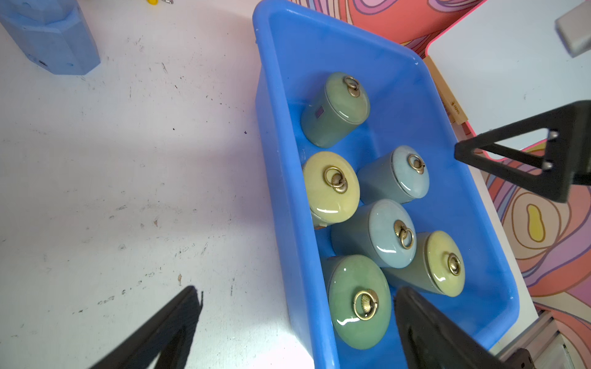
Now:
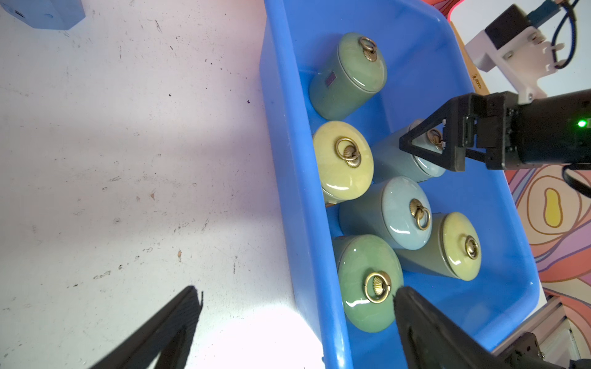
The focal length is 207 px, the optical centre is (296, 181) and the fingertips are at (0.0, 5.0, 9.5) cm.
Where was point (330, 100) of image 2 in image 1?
[319, 129]
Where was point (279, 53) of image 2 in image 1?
[270, 87]
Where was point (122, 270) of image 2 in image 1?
[125, 295]
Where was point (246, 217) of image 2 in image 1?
[243, 241]
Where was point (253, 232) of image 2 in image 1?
[249, 254]
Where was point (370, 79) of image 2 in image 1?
[354, 112]
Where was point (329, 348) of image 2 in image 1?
[319, 364]
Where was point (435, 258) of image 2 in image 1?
[421, 276]
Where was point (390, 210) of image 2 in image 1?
[376, 231]
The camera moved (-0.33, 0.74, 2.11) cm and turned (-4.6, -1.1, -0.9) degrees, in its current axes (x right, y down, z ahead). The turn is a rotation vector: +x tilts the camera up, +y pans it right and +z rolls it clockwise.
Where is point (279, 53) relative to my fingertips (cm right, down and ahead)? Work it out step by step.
In image 1: (270, 87)
Lens distortion: small, but non-square pixels can throw off triangulation
Depth ≈ 17.3 cm
Right of the camera ≈ -1.5 cm
Down from the camera ≈ -10.0 cm
From the fingertips = (right, down, depth) - fingertips = (-1.5, -10.0, 17.3) - (0.0, 5.0, 9.5) = (-1.5, -15.0, 7.8) cm
Is that point where the fingertips would close? no
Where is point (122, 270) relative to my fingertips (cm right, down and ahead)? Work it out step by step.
In image 1: (125, 295)
Lens distortion: small
With the camera's turn undone = (125, 295) rotated by (4.6, 1.1, 0.9) degrees = (136, 270)
Shift in x = 136 - 122 = 14 px
Pixels from centre = 136 - 296 = -160 px
Depth = (focal length × move right - pixels from centre × move ahead) / shift = (207 × (-0.33) - (-160) × 2.11) / 14 = (-68.31 - (-337.6)) / 14 = 269.29 / 14 = 19.2 cm
Right of the camera ≈ -16.2 cm
Down from the camera ≈ 7.8 cm
From the fingertips = (right, down, depth) - fingertips = (-16.2, 7.8, 19.2) - (0.0, 5.0, 9.5) = (-16.2, 2.8, 9.7) cm
Is that point where the fingertips would close? no
